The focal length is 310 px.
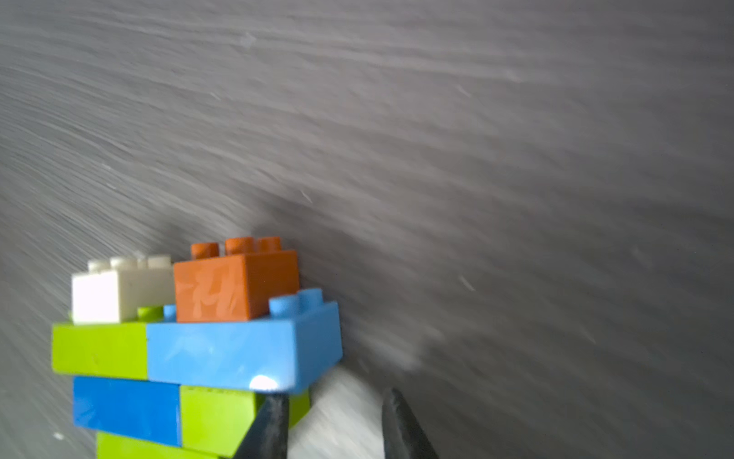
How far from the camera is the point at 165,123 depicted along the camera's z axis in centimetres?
15.3

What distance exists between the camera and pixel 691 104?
3.34 inches

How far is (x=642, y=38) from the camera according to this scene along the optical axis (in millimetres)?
89

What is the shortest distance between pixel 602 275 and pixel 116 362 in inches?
6.29

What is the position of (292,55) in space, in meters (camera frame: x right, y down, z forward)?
(-0.032, -0.069, 0.128)

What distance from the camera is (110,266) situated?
11.6 centimetres

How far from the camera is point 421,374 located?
0.343ft

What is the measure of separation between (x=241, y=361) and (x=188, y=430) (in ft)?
0.107

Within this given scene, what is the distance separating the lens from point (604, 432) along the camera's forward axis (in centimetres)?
8.7

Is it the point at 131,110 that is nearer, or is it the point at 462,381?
the point at 462,381

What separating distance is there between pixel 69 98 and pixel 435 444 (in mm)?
269

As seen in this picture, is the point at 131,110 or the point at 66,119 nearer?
the point at 131,110

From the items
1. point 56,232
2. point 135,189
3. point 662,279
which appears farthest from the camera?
point 56,232

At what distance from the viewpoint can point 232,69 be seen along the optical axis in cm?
13.9

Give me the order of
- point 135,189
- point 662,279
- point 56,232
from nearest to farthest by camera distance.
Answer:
point 662,279 < point 135,189 < point 56,232

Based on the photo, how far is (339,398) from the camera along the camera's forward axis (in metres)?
0.114

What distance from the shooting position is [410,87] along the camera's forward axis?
11.0 cm

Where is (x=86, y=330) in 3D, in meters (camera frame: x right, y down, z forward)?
(-0.108, 0.036, 0.112)

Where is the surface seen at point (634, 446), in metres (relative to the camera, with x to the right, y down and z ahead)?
(0.070, 0.053, 0.085)

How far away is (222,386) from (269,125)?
9.5 cm

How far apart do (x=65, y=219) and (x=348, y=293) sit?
0.641ft

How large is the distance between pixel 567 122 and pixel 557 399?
7.5cm
